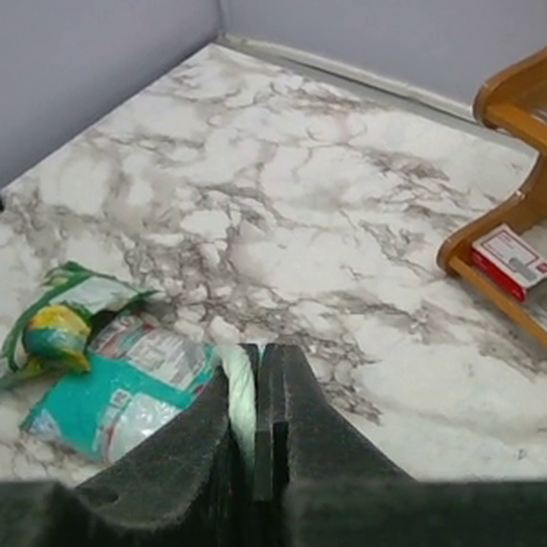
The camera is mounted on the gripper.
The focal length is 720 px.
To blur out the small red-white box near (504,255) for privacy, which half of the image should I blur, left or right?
right
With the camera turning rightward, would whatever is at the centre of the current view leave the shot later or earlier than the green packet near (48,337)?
later
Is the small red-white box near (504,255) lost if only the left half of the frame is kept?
yes
